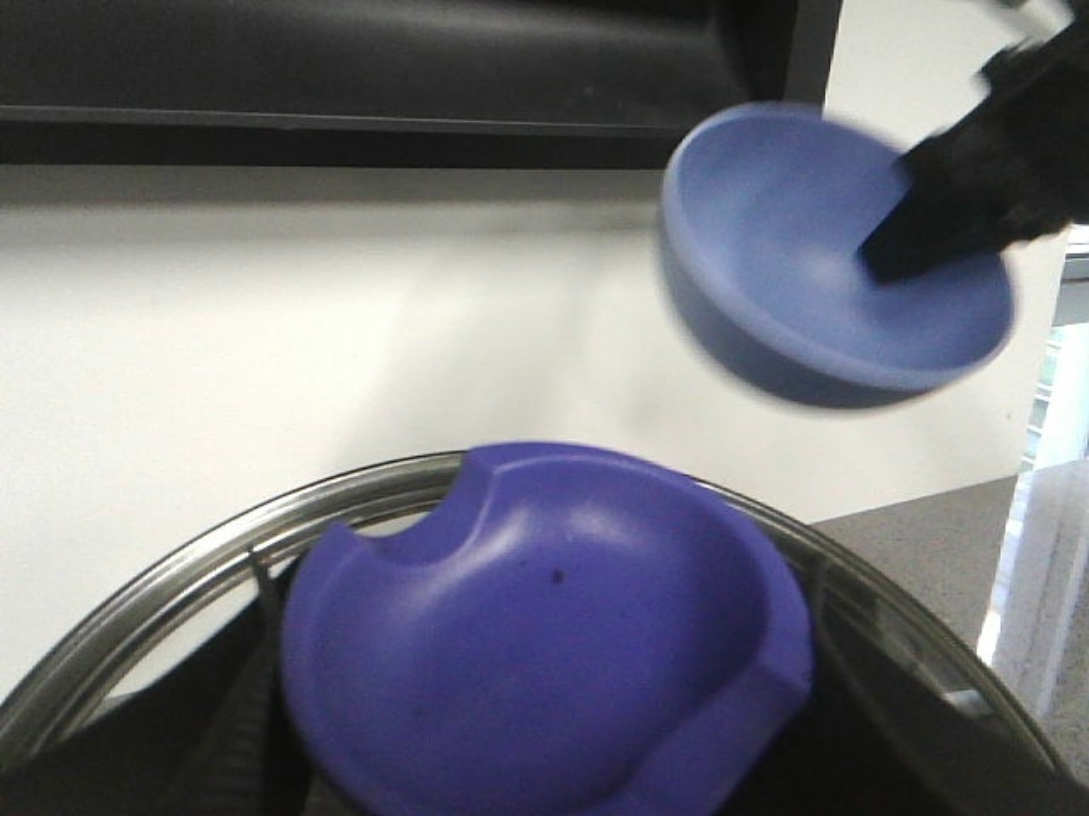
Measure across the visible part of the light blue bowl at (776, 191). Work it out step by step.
Actual span ~ 13.7 cm
Edges: (688, 136), (936, 388)
Span in pixels = sqrt((936 - 688)**2 + (388 - 136)**2) = 354 px
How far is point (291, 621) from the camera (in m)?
0.093
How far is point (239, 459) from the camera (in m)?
0.480
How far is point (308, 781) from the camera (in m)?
0.093
